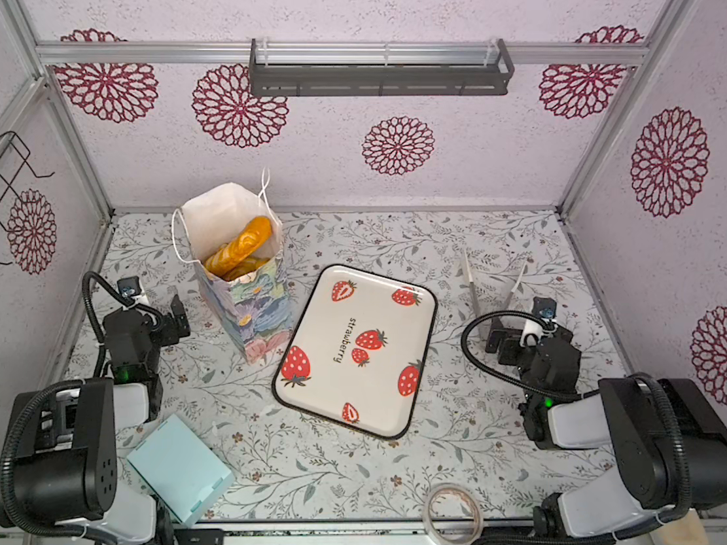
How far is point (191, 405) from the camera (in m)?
0.920
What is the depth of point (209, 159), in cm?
116.5
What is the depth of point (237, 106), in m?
1.064
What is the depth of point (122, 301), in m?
0.783
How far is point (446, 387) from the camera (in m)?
0.940
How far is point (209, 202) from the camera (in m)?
0.906
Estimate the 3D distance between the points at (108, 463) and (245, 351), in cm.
45.4
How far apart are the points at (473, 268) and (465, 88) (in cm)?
41.7
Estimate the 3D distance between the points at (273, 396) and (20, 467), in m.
0.503
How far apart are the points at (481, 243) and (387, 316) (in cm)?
33.2
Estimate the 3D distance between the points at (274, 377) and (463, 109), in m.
0.701
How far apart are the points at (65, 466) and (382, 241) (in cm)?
86.0
